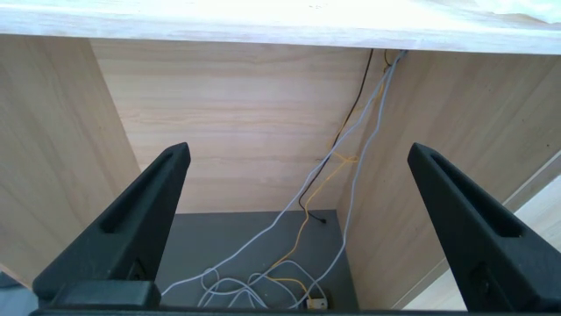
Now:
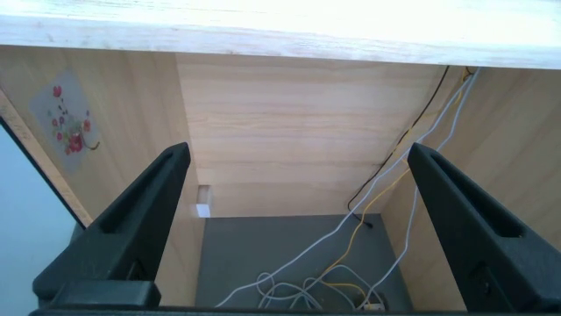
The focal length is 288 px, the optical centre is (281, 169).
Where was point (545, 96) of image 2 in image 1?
[443, 87]
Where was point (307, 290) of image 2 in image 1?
[250, 286]
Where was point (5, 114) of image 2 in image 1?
out of view
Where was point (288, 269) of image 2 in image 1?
[235, 263]
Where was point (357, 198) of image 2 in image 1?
[307, 194]
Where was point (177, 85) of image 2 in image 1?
[96, 79]
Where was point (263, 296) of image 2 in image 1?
[206, 291]
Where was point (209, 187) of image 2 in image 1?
hidden
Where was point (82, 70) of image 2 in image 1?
out of view
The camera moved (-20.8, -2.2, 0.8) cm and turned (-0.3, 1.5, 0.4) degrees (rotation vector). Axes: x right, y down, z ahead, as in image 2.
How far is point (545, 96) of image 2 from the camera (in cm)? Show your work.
In image 1: (443, 87)
Lens distortion: small
Corrected for the turn = (443, 87) rotated by (0.3, -1.5, -0.4) degrees = (433, 85)
Disparity in x = 433 - 545 = -112 px
Pixels from centre = 433 - 281 = 152 px
Depth = (focal length * move right - pixels from centre * move ahead) / disparity = (288 * (-20.8) - 152 * 0.8) / (-112) = (-5990.4 - 121.6) / (-112) = -6112 / (-112) = 54.6 cm
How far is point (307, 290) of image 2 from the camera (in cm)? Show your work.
In image 1: (250, 286)
Lens distortion: small
Corrected for the turn = (250, 286) rotated by (0.3, -1.5, -0.4) degrees = (243, 285)
Disparity in x = 243 - 307 = -64 px
Pixels from centre = 243 - 281 = -38 px
Depth = (focal length * move right - pixels from centre * move ahead) / disparity = (288 * (-20.8) - (-38) * 0.8) / (-64) = (-5990.4 - (-30.4)) / (-64) = -5960 / (-64) = 93.1 cm
